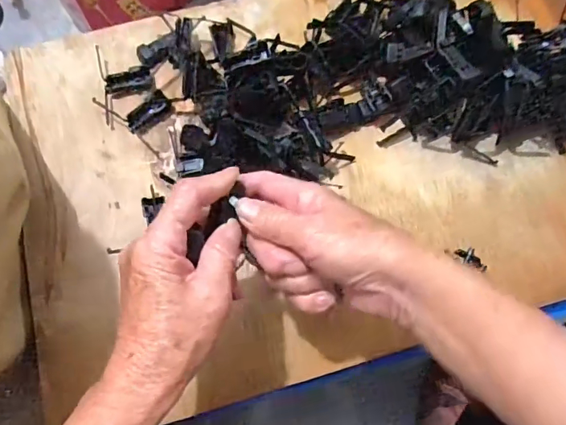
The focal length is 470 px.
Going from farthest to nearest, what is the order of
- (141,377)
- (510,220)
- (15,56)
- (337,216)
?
(15,56), (510,220), (337,216), (141,377)

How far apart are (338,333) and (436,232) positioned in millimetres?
131

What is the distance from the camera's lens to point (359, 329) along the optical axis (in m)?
0.391

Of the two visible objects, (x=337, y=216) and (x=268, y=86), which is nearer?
(x=337, y=216)

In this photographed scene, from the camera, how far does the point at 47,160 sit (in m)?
0.452

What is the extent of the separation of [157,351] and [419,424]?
0.523 m

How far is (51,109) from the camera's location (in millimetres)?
472

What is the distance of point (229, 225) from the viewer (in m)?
0.300

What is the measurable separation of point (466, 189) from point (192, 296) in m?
0.297

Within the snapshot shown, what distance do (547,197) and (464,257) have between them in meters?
0.106

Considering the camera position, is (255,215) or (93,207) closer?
(255,215)

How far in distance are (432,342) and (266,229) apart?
0.118 meters

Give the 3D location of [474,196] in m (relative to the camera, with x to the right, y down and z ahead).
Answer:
(0.180, -0.015, 0.441)

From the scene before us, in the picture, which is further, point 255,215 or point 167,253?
point 255,215

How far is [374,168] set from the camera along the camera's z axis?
1.481 feet

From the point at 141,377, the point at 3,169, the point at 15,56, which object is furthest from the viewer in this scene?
the point at 15,56

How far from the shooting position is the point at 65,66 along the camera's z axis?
0.490 metres

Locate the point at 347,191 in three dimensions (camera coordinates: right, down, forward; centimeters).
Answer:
(6.1, -2.0, 44.5)

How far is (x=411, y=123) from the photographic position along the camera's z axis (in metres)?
0.455

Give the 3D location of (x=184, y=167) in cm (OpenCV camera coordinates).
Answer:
(-9.1, -4.2, 43.3)

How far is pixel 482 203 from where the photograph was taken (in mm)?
440

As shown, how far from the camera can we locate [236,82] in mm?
435

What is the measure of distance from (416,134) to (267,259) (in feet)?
0.772
